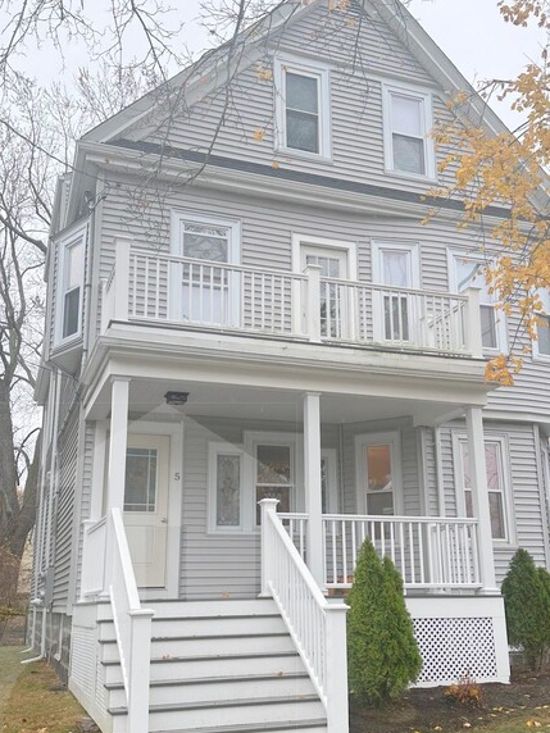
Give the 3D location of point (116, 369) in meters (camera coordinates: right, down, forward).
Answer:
(-1.72, 0.04, 8.44)

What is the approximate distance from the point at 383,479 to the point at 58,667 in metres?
5.67

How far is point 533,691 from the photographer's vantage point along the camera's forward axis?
833 centimetres

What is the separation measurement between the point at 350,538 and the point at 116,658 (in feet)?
15.4

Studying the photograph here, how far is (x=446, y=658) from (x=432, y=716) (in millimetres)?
1419

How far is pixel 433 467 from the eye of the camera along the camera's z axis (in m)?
11.4

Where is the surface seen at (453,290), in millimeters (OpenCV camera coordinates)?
(2866, -1220, 12447)

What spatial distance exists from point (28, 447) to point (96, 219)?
25.0m

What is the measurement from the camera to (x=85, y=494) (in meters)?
10.1

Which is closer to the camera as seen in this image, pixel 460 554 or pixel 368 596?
pixel 368 596

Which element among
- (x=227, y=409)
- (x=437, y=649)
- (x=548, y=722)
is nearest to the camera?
(x=548, y=722)

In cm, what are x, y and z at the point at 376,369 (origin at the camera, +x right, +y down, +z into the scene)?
(123, 4, 934)

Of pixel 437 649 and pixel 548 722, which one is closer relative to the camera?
pixel 548 722

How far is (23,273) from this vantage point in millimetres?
27768

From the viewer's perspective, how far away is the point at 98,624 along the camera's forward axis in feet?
24.6

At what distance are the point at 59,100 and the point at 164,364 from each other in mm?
16973

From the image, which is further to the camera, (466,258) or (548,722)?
(466,258)

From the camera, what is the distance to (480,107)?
14113 millimetres

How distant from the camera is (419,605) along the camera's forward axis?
346 inches

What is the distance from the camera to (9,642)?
76.9ft

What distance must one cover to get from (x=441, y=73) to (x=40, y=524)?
40.9ft

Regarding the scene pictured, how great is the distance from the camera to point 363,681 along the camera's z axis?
24.2ft

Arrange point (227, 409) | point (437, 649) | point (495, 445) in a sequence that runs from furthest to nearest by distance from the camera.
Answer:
1. point (495, 445)
2. point (227, 409)
3. point (437, 649)
